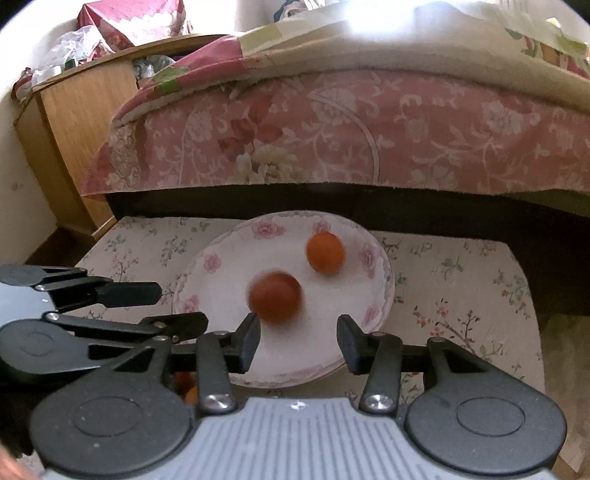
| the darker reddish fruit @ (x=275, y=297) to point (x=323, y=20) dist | 28.2 cm. |
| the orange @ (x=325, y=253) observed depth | 23.2 cm. |
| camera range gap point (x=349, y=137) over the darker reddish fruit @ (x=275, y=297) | 3.6 cm. |
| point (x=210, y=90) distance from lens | 27.0 cm. |
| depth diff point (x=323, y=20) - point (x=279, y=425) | 16.3 cm. |
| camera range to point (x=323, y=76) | 23.0 cm. |
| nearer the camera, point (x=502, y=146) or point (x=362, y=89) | Point (x=502, y=146). |
